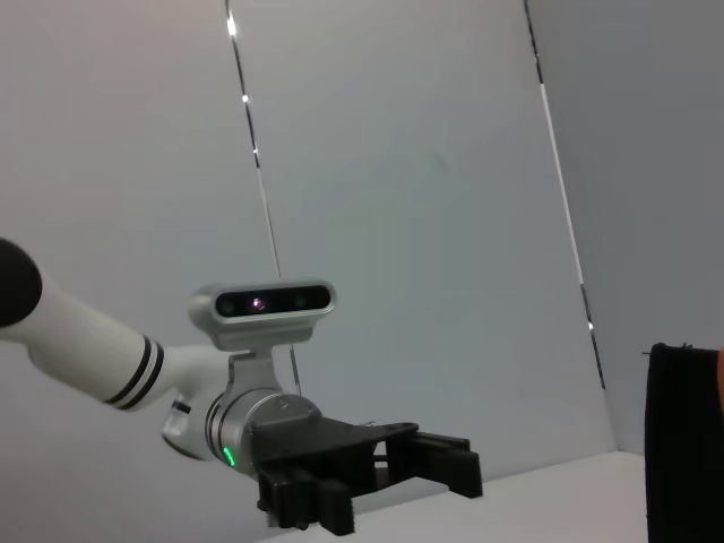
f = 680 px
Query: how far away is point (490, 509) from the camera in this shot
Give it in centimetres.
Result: 82.0 cm
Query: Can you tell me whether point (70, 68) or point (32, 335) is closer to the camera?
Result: point (32, 335)
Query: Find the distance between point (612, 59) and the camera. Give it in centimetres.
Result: 80.9 cm
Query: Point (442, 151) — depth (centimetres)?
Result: 92.6 cm
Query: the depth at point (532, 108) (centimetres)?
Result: 95.1 cm
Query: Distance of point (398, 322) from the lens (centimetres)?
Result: 90.7 cm
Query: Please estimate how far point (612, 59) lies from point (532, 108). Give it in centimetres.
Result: 15.5 cm
